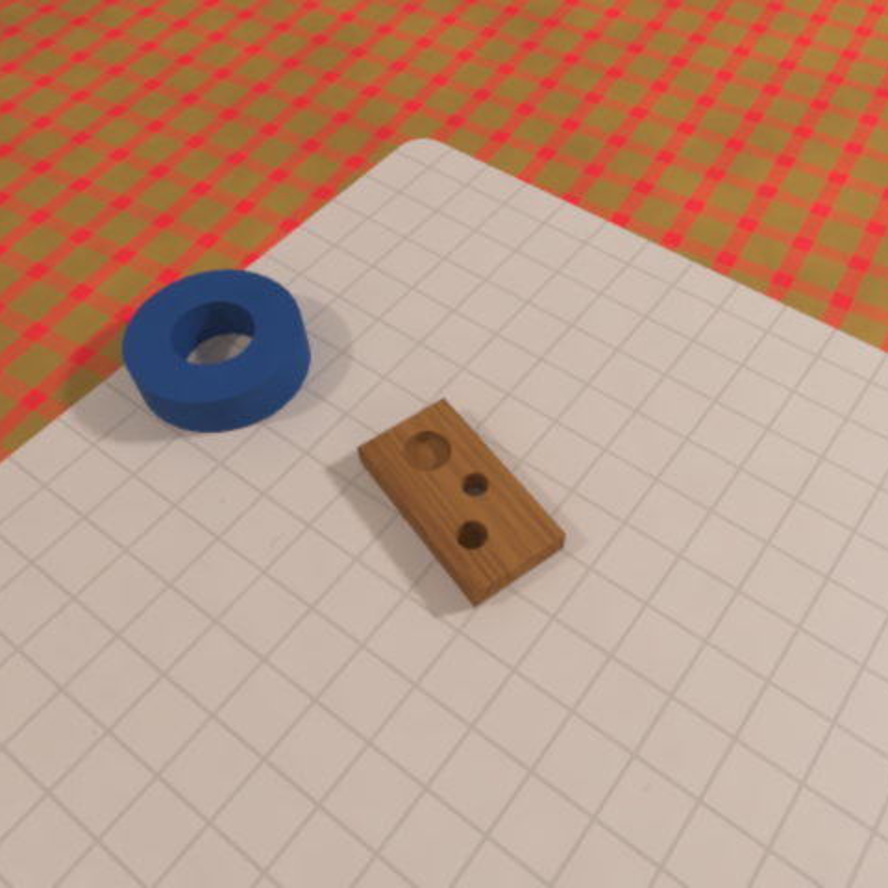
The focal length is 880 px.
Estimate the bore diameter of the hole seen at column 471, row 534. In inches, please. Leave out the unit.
0.4
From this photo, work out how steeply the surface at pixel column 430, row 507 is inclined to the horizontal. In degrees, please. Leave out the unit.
0
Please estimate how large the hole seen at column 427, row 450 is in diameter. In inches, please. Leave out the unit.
0.7
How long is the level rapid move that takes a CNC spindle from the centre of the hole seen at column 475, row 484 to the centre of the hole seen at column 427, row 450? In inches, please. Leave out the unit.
0.9
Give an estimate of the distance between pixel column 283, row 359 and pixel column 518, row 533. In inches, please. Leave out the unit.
4.4
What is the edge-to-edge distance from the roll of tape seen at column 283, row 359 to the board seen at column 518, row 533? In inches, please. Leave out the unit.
1.6
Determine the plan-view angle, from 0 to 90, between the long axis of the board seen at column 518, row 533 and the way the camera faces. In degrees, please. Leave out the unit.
30
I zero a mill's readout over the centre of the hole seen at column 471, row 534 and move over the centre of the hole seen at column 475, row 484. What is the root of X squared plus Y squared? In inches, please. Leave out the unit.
0.8
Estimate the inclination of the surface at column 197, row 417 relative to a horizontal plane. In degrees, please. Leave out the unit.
90
